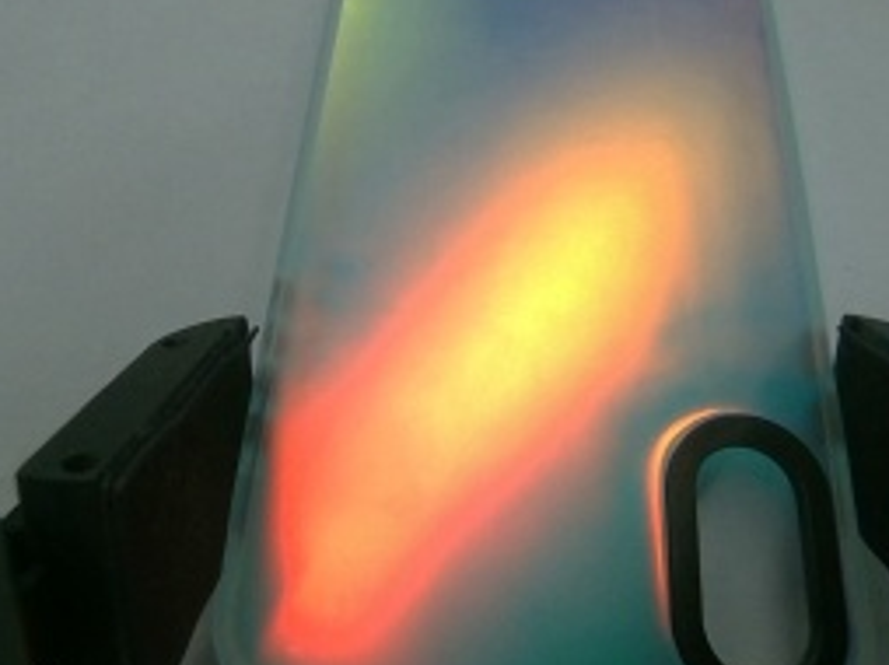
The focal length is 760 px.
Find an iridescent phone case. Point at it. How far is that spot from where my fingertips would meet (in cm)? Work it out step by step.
Where the fingertips would meet: pixel (524, 369), depth ≈ 11.4 cm
Iridescent phone case: pixel (544, 379), depth ≈ 9.3 cm
Forward = object depth - fingertip depth = 9.3 - 11.4 = -2.1 cm
Right of the fingertips ≈ 0.1 cm
Down from the fingertips ≈ 0.0 cm
Straight-line distance = √(forward² + right² + down²) = √((-2.1)² + 0.1² + 0.0²) = 2.1 cm
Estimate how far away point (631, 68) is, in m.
0.118
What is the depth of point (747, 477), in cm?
9.2
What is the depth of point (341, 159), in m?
0.107
